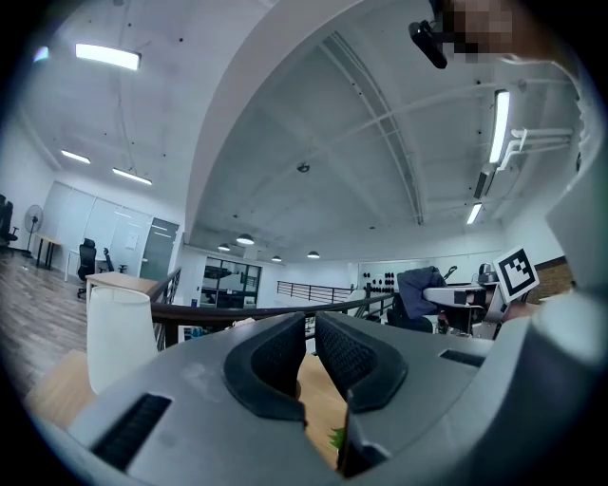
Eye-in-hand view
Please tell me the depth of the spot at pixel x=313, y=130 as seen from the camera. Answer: approx. 2.01 meters
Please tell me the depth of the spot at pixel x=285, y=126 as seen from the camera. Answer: approx. 1.96 meters
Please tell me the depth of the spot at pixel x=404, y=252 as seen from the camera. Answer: approx. 4.39 meters
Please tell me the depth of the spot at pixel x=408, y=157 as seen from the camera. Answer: approx. 2.02 meters
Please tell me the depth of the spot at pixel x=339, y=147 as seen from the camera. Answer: approx. 2.29 meters
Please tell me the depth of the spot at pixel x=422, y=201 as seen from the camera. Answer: approx. 3.15 meters
